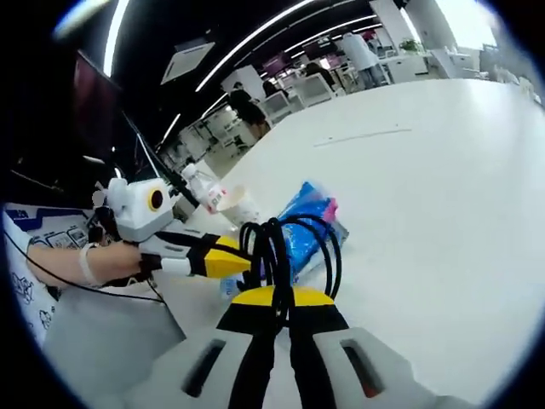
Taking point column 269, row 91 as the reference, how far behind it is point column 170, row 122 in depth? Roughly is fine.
1.7 metres
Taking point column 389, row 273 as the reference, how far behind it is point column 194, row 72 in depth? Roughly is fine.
3.1 metres
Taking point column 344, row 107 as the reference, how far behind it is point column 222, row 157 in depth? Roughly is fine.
3.9 metres
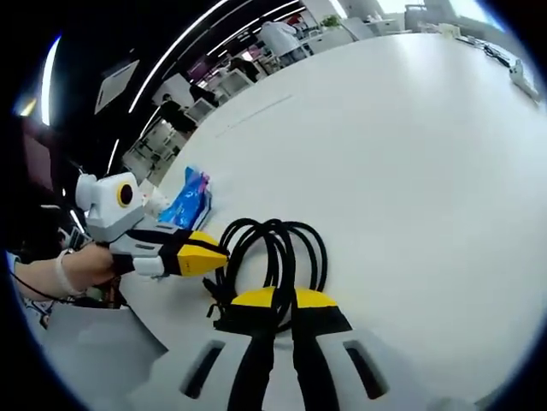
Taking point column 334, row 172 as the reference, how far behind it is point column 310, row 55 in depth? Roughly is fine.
1.8 metres
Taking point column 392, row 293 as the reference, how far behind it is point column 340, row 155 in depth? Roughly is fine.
0.1 metres
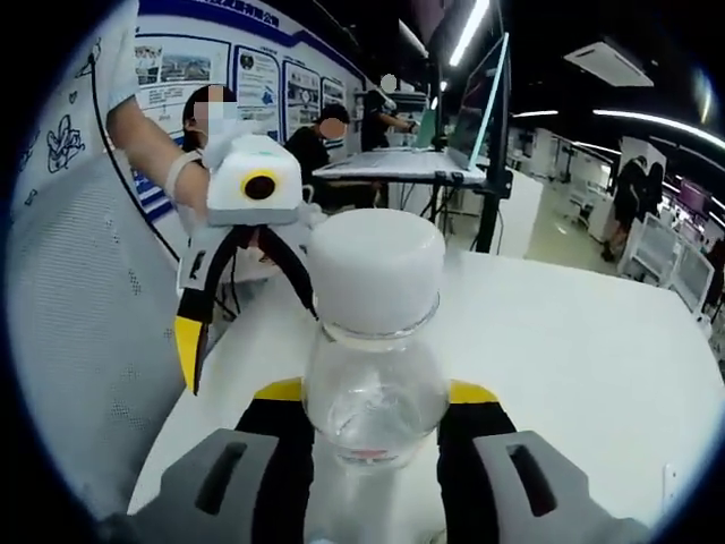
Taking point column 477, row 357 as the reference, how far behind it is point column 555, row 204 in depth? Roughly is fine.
3.2 metres
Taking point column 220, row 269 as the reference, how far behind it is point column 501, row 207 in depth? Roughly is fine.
1.4 metres
